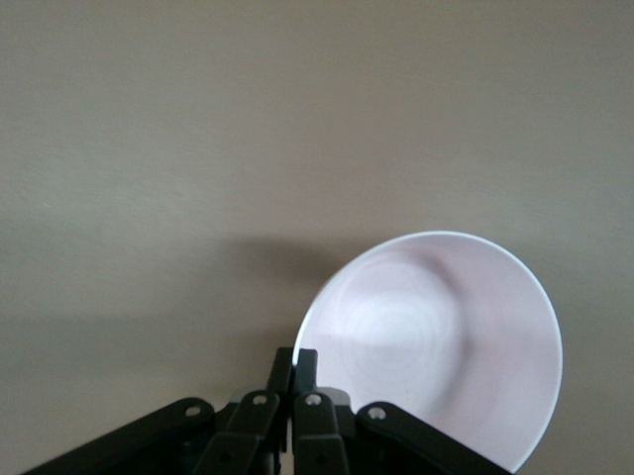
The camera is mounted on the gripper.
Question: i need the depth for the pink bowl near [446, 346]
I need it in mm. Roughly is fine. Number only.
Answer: 199

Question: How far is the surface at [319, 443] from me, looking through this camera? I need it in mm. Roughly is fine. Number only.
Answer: 91

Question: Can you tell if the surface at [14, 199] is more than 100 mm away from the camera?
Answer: Yes

